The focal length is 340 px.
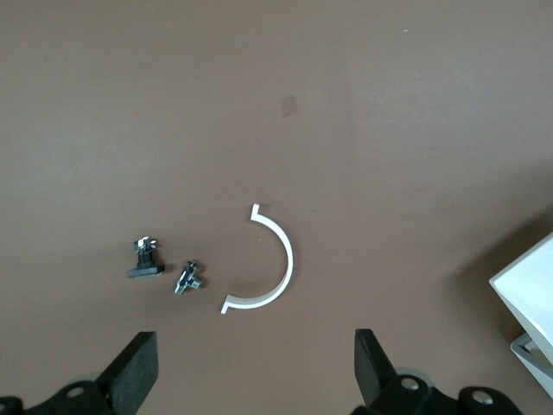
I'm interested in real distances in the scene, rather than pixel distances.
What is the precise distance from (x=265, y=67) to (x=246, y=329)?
1.471 ft

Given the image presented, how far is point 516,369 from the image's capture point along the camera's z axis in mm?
600

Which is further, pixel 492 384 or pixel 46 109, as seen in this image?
pixel 492 384

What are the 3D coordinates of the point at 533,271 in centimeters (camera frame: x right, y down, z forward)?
(39.8, 9.4, 51.9)

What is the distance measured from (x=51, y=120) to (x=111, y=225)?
0.198m

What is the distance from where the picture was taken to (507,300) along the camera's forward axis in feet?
1.576

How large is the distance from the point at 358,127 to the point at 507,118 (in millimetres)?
243

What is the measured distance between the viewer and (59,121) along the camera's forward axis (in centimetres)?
55.3

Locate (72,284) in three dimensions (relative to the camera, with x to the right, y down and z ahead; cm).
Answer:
(-37.0, 13.0, 59.3)

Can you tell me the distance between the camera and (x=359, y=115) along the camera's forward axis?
0.543 meters

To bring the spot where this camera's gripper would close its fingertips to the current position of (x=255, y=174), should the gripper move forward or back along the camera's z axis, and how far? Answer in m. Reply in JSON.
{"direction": "forward", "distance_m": 0.396}

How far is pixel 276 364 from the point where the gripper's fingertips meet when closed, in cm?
49.4

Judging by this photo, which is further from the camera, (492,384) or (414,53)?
(492,384)

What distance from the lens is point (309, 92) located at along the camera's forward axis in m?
0.540

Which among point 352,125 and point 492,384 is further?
point 492,384

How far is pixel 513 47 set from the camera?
52.4 cm

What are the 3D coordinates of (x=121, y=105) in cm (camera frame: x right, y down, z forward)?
(-26.0, -17.3, 54.8)

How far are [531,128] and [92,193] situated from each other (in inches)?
29.12

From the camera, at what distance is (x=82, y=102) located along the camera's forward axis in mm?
548

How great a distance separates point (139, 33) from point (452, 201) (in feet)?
1.905

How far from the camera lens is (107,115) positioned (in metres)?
0.550

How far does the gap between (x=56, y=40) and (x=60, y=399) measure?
0.620m

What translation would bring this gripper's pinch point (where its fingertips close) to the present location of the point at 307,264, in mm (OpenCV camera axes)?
(59, 31, 416)

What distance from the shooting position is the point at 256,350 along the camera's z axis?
1.983 feet

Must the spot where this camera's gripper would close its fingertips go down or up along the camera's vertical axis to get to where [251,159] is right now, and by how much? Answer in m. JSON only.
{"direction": "up", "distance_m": 0.148}
